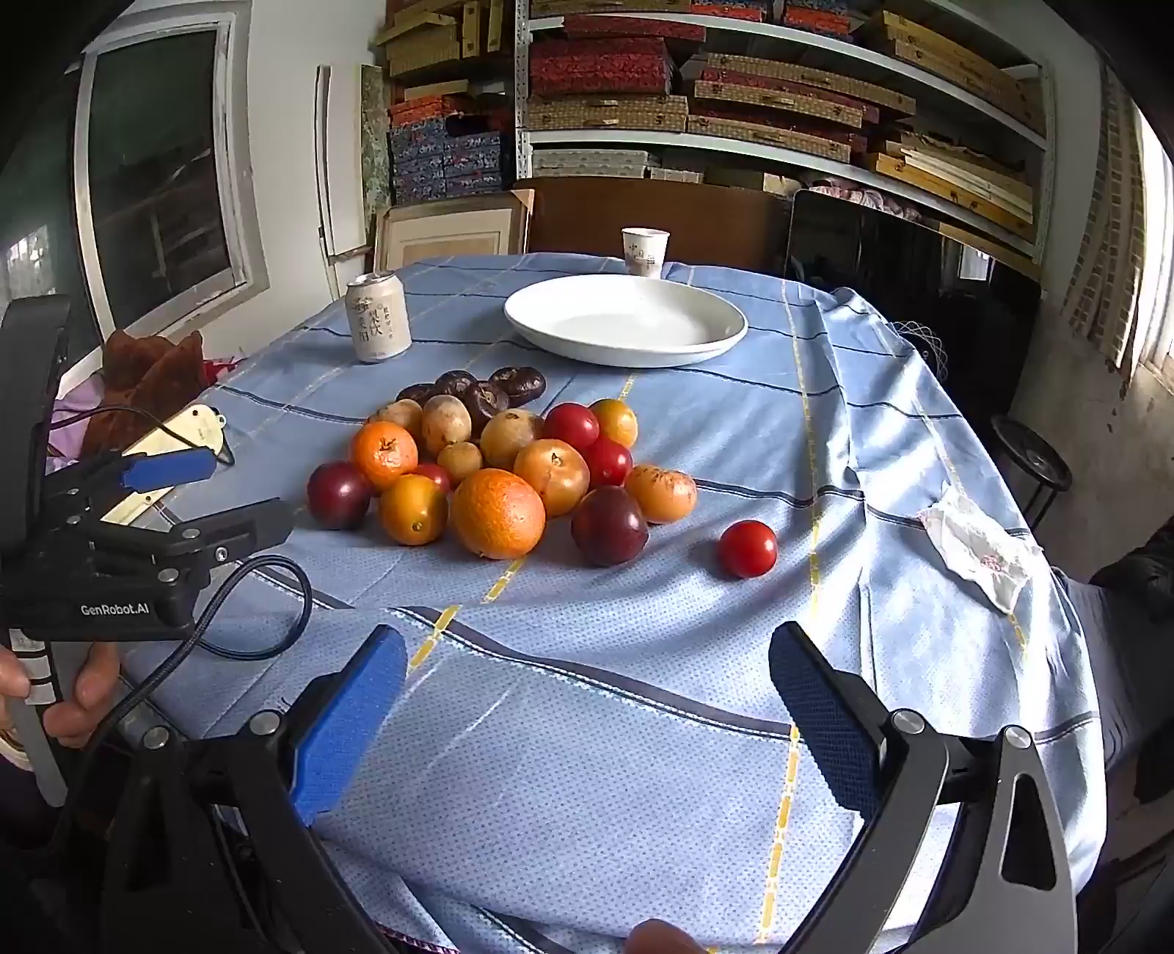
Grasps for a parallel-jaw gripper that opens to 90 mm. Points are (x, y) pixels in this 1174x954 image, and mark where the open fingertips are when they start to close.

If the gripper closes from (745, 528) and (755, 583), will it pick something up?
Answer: Yes

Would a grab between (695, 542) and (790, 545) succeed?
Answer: Yes

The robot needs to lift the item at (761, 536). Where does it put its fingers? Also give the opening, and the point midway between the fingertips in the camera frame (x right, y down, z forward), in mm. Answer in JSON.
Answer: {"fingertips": [[738, 514], [748, 599]], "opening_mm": 62, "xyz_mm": [80, 27, 226]}

